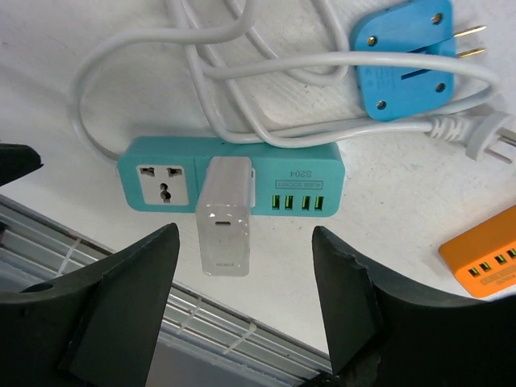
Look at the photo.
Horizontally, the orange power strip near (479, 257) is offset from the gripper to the right.
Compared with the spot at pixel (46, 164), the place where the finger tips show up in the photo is lower.
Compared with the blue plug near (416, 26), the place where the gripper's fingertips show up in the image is lower.
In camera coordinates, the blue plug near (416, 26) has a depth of 177 millimetres.
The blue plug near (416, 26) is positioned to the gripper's right.
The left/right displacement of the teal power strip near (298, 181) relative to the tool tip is 34 millimetres to the right.
